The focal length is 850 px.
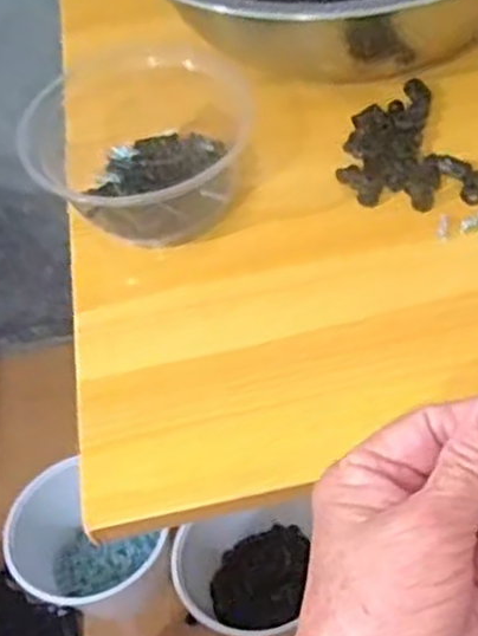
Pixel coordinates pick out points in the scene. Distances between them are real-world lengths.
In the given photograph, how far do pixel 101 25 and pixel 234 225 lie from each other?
22.5 centimetres

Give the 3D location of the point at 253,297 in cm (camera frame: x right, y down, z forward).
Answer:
(1.0, -1.0, 49.7)

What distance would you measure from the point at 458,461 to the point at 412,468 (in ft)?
0.07

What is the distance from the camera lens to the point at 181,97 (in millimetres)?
619

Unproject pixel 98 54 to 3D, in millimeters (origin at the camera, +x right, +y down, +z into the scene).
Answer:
(-95, -182, 653)

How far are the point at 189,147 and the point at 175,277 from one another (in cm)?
10.5

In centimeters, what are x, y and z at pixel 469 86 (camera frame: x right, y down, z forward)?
(15.5, -15.2, 58.1)

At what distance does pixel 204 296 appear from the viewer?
1.650ft

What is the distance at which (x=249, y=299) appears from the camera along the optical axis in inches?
19.55

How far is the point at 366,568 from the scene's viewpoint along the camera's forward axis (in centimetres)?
23.0

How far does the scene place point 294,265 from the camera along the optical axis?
1.671 ft

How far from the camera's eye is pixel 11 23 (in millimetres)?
866

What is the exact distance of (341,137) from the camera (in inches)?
22.40

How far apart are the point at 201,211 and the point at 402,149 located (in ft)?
0.44

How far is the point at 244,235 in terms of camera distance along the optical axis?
528 mm

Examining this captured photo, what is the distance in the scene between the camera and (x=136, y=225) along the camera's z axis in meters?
0.52

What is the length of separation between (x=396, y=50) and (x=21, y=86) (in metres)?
0.45
